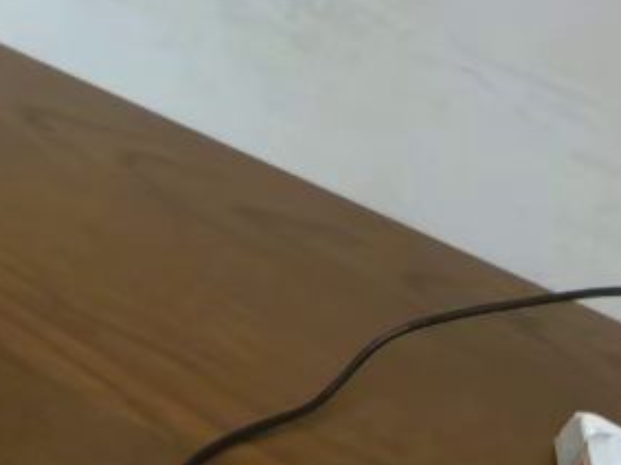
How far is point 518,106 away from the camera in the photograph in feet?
1.878

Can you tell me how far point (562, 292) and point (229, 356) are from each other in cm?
34.9

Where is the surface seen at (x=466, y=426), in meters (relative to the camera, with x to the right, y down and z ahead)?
(0.089, 0.112, 0.415)

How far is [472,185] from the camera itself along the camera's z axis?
605 mm

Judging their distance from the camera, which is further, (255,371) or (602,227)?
(602,227)

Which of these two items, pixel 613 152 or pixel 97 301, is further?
pixel 613 152

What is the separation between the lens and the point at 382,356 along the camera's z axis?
1.462 feet

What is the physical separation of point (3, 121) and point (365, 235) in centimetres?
29.6

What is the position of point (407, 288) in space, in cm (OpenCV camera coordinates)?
(7.0, 4.1, 53.4)

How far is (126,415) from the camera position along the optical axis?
1.077ft

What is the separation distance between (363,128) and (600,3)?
198mm

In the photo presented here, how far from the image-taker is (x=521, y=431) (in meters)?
0.430

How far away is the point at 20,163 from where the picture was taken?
486 millimetres

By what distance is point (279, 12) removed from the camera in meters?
0.583

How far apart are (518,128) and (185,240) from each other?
0.931 feet

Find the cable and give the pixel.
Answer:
(222, 441)

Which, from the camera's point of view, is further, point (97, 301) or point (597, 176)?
point (597, 176)

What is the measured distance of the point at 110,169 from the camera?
0.524 m
